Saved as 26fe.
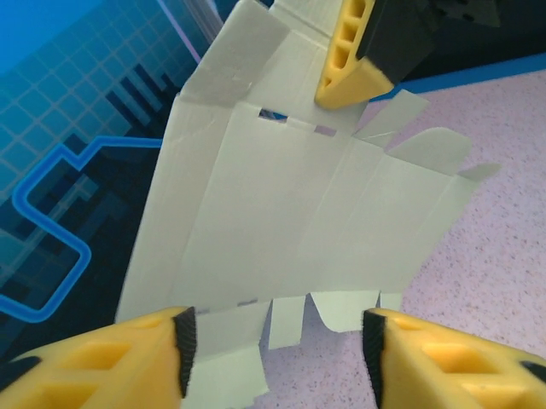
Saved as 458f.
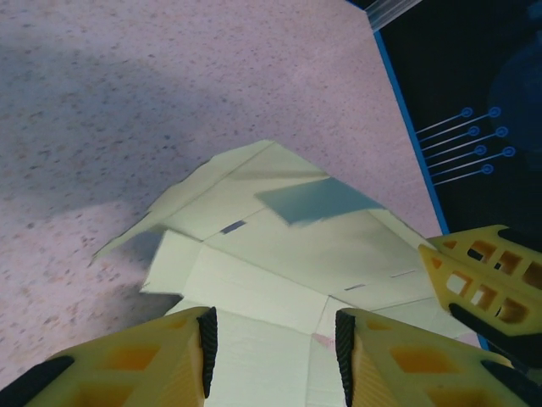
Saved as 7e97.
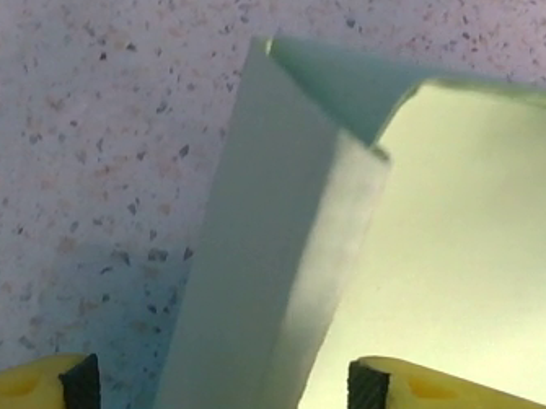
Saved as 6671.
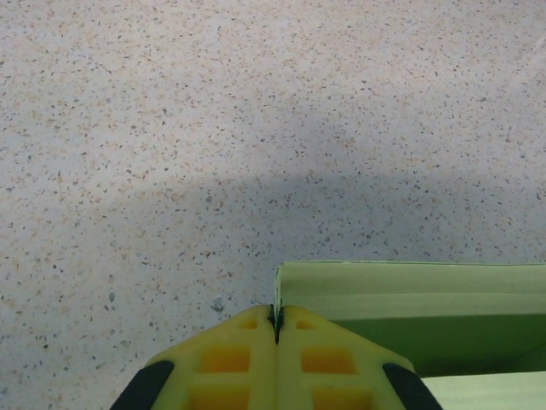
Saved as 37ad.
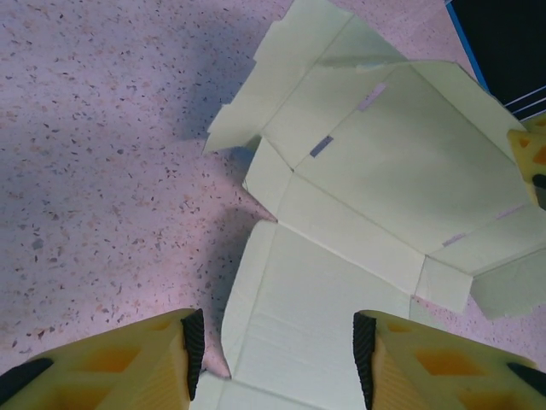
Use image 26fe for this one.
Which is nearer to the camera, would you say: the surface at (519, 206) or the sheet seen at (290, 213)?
the sheet seen at (290, 213)
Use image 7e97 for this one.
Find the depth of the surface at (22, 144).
14.2 cm
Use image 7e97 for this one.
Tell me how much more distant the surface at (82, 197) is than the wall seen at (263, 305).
6.8 cm
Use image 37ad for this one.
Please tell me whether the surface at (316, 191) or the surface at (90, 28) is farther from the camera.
the surface at (316, 191)
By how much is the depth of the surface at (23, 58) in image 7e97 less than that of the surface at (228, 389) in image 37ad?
3.1 cm
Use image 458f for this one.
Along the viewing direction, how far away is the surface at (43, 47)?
20.7 cm
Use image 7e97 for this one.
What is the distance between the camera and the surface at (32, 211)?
14.0 cm
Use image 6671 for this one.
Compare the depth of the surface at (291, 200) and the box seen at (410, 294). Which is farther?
the surface at (291, 200)
